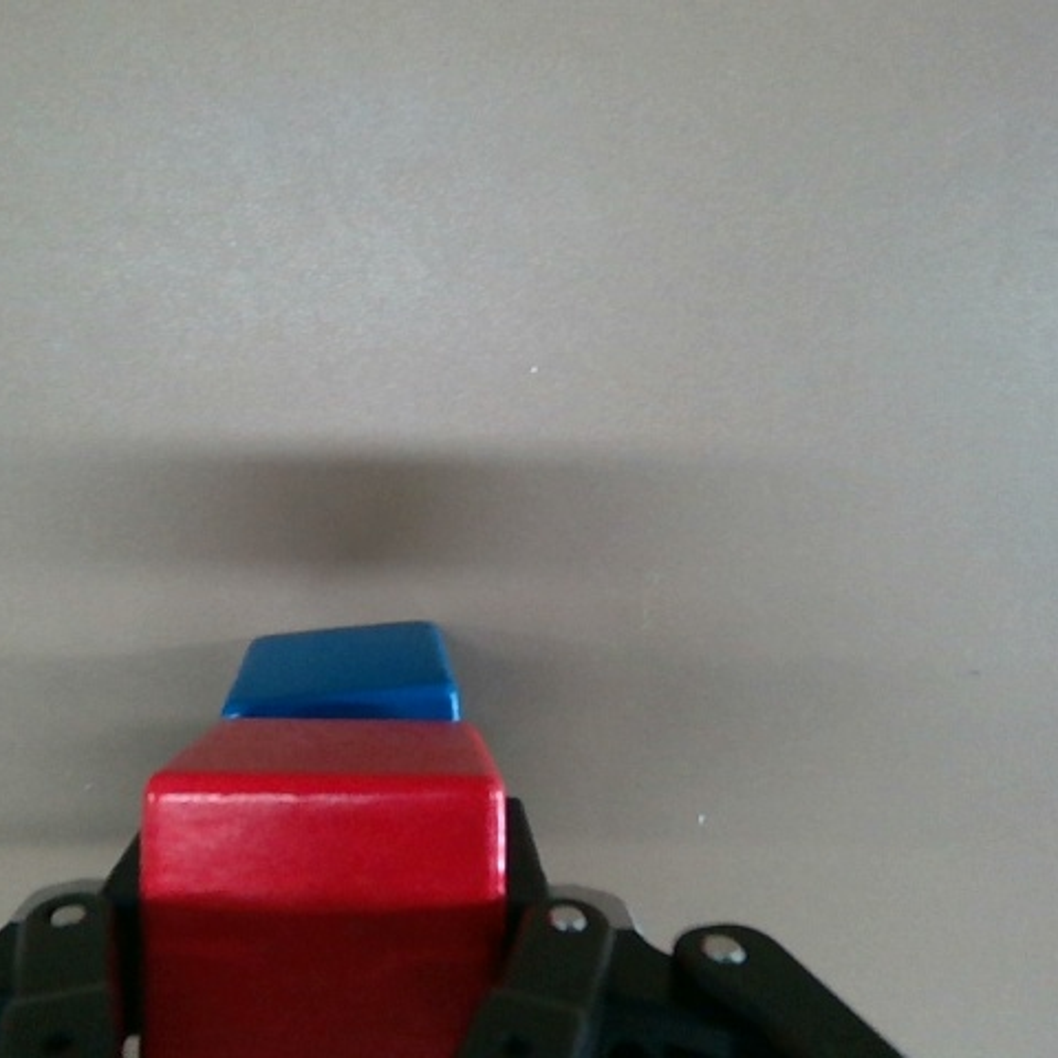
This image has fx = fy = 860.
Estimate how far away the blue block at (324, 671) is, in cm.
19.3
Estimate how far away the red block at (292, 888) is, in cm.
11.7
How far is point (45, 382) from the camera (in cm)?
20.6
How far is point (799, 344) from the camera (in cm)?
21.4
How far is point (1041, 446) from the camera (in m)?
0.22
